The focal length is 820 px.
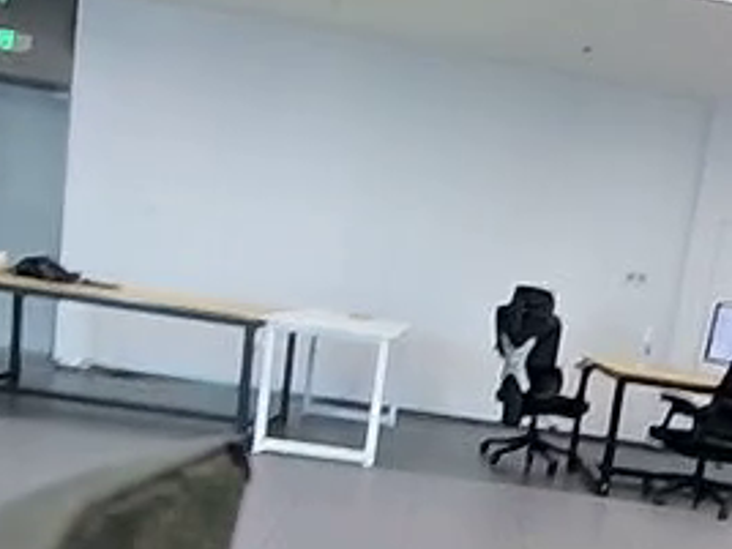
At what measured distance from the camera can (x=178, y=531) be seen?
0.081m

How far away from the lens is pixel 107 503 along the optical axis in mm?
71

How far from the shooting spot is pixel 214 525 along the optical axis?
0.089 m

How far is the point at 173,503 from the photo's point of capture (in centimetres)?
8.0
